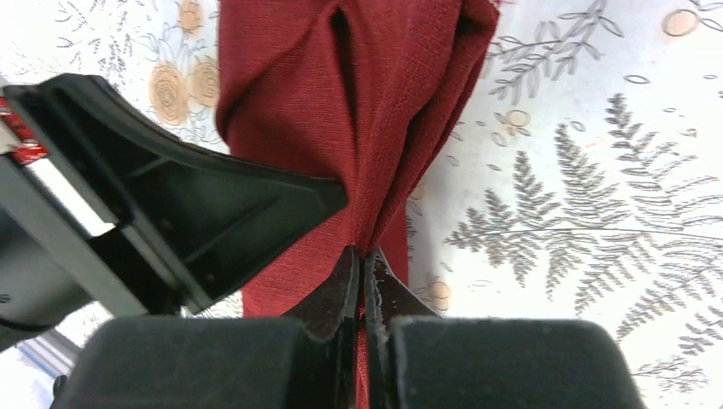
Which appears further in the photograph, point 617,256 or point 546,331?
point 617,256

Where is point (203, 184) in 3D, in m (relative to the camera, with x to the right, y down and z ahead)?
(-0.066, -0.010, 0.151)

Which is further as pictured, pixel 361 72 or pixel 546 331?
pixel 361 72

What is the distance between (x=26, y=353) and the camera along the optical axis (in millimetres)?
558

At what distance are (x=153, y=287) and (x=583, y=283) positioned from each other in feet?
0.574

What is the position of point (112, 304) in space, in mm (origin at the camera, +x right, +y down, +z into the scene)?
(-89, 34, 129)

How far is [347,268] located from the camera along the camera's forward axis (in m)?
0.115

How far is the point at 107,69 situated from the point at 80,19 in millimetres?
40

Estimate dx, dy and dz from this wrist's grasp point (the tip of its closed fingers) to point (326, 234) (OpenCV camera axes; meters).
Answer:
(-0.020, -0.004, 0.051)

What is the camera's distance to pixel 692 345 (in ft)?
0.468

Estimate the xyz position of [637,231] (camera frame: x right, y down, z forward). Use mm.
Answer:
(105, 9, 140)

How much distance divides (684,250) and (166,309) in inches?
7.76

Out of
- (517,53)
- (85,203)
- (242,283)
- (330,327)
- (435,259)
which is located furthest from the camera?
(435,259)

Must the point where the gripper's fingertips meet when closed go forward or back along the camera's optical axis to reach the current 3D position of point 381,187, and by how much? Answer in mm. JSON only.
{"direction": "back", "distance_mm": 21}

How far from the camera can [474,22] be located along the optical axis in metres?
0.119

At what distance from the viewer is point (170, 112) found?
24.7 centimetres

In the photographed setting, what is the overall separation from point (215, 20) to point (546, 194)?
19.7 cm

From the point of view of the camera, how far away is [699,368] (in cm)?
14.4

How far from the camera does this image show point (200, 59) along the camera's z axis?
22.1 cm

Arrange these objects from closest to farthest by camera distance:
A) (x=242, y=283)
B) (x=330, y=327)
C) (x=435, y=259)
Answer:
(x=330, y=327), (x=242, y=283), (x=435, y=259)

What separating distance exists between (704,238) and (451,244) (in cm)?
9.4

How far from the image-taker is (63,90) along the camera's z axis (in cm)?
11.8

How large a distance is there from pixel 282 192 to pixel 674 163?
0.153 m

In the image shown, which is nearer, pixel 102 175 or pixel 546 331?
pixel 546 331

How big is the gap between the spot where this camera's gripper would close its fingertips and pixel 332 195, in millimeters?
41

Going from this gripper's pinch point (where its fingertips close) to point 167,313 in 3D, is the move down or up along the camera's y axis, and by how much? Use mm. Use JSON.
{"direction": "down", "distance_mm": 22}

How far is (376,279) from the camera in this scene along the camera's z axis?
0.104 m
